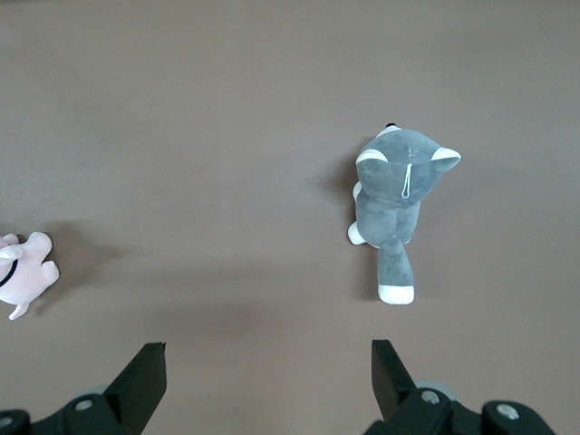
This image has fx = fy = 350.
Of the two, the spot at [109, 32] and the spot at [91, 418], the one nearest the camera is the spot at [91, 418].
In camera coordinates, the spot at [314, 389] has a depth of sixty-three centimetres.
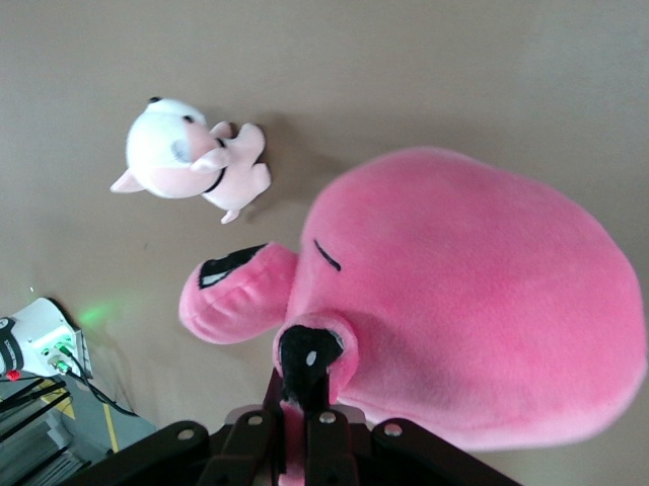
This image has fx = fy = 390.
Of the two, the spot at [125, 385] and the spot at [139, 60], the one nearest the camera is the spot at [139, 60].
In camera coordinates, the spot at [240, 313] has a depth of eighteen centimetres.
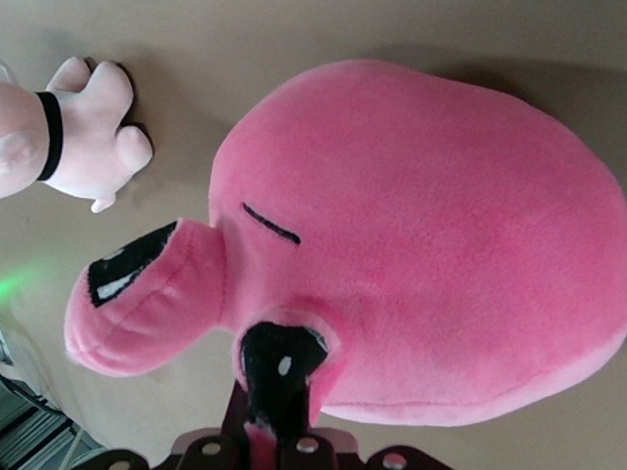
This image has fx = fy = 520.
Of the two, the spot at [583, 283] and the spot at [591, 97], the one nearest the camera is the spot at [583, 283].
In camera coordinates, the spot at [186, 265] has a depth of eighteen centimetres.
